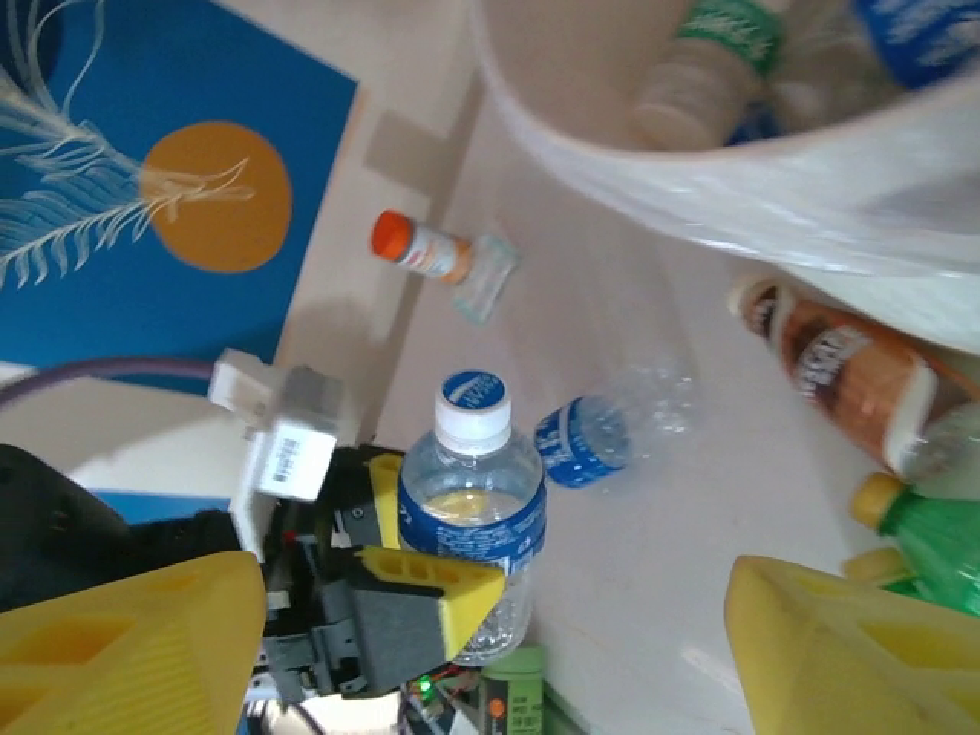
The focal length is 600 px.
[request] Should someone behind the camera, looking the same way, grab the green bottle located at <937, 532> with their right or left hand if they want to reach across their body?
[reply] left
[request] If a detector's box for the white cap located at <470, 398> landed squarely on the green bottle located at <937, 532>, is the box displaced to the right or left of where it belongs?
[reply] right
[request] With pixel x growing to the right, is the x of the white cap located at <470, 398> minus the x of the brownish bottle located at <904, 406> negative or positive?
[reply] negative
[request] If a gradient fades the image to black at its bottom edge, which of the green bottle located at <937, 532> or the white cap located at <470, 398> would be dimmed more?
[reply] the green bottle
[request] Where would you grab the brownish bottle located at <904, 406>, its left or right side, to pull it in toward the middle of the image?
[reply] left
